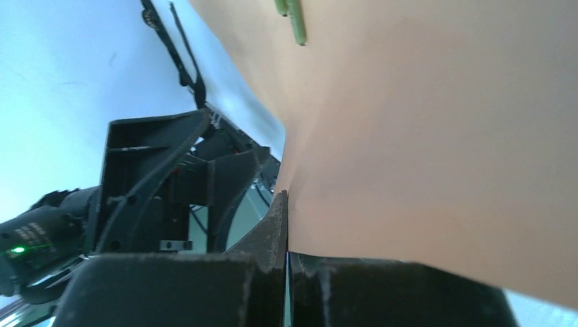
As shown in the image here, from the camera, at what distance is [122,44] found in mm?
630

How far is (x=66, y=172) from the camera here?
67.1 cm

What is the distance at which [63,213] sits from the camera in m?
0.260

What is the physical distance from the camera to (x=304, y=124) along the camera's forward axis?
0.623ft

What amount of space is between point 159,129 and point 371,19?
0.177 metres

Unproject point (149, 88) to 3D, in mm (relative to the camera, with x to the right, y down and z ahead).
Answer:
(-336, -177, 693)

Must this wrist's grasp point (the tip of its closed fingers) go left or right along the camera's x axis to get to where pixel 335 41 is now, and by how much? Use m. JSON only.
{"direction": "right", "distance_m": 0.021}

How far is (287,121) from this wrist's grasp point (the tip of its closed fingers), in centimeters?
9.6

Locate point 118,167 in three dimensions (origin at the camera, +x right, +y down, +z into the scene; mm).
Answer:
(-132, 3, 222)

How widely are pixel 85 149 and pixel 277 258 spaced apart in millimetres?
768

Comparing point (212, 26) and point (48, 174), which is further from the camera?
point (48, 174)

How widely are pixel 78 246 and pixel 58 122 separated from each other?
0.510 meters

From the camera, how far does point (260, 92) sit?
10.26 inches

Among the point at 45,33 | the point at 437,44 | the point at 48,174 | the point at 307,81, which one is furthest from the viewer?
the point at 48,174

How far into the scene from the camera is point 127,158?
0.224 m

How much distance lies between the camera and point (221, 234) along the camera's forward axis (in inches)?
11.50

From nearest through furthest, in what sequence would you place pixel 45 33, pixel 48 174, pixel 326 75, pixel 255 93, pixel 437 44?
pixel 437 44 → pixel 326 75 → pixel 255 93 → pixel 45 33 → pixel 48 174

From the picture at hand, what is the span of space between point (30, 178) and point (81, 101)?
203 millimetres

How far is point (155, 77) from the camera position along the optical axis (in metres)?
0.689

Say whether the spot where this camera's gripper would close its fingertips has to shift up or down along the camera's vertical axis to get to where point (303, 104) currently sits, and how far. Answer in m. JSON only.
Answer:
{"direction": "up", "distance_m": 0.055}

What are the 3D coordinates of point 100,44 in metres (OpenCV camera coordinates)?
(-0.402, -0.250, 0.611)

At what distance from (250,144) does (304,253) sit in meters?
0.357

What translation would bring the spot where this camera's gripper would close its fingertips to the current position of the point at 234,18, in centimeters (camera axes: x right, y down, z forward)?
(-4.0, -12.3, 6.5)

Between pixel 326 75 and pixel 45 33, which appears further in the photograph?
pixel 45 33

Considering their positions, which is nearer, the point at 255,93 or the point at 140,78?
the point at 255,93

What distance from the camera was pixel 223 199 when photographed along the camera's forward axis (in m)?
0.296

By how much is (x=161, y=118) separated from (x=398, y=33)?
0.603 feet
